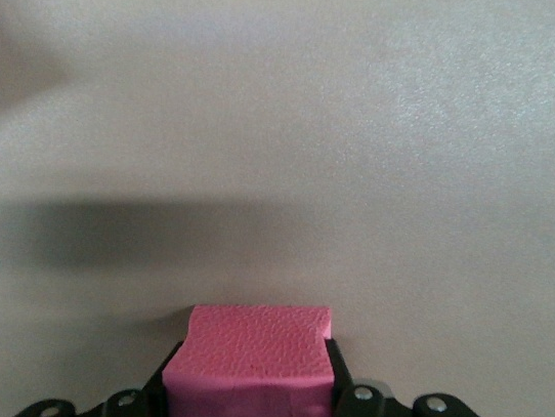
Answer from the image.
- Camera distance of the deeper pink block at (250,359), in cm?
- 13 cm.
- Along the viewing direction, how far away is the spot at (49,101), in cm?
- Maybe 17 cm.
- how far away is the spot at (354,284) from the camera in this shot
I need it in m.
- Approximately 0.17 m.
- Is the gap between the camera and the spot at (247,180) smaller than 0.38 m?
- yes
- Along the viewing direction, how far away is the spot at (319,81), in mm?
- The camera is 160 mm from the spot at (319,81).
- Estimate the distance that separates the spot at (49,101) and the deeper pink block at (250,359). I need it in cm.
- The distance is about 13 cm.
